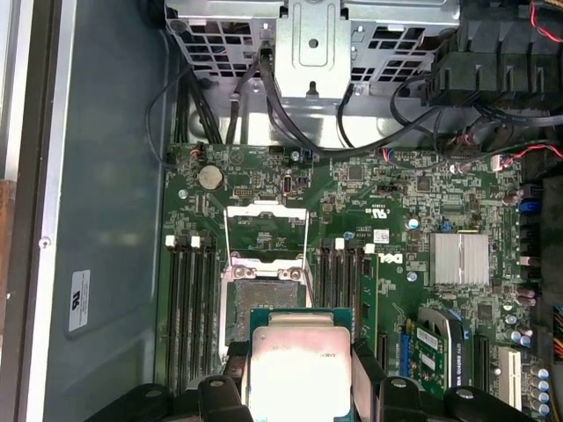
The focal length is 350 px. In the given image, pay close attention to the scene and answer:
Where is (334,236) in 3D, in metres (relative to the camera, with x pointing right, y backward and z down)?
(0.046, -0.293, 0.018)

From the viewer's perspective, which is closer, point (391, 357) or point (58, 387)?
point (58, 387)

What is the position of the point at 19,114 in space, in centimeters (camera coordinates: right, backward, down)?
(-24.6, -32.6, -9.4)

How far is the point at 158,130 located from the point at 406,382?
0.835 ft

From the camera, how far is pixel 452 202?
294mm

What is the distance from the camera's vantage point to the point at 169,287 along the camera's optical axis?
0.290m

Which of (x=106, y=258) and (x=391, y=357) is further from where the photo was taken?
(x=391, y=357)

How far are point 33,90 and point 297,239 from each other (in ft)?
0.664

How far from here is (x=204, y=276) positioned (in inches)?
11.40

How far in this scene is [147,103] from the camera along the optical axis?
0.262 meters

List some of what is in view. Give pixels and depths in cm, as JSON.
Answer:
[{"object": "finned heatsink", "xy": [458, 257], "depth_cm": 27.8}, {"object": "cpu cover", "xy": [266, 229], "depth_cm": 29.4}]

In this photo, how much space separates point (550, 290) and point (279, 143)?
0.241 meters

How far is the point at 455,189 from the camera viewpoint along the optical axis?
29.5 cm

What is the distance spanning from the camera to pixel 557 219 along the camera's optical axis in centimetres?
25.2

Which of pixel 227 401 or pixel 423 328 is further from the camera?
pixel 423 328

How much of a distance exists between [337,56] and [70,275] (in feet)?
0.650

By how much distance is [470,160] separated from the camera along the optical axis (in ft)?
0.951

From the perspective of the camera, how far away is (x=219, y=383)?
0.349 feet
